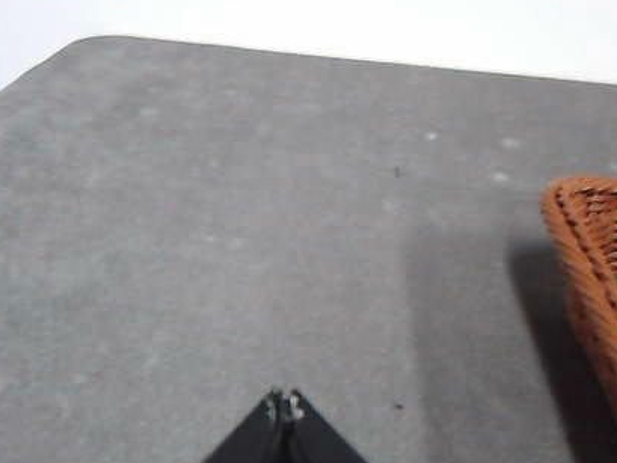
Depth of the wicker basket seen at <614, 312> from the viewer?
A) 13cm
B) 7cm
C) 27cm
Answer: C
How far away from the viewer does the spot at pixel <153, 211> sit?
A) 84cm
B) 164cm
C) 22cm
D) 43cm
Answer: D
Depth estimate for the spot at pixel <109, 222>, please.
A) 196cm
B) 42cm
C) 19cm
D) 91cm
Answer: B
